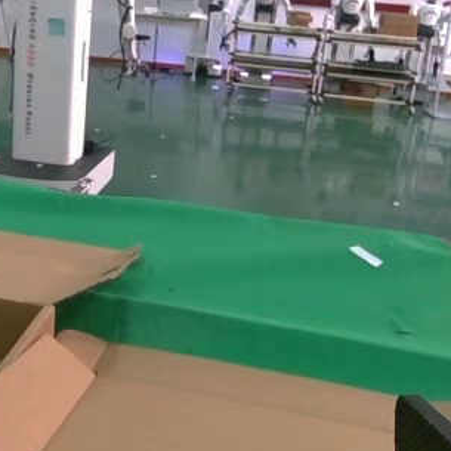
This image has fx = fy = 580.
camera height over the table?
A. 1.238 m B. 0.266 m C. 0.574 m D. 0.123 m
B
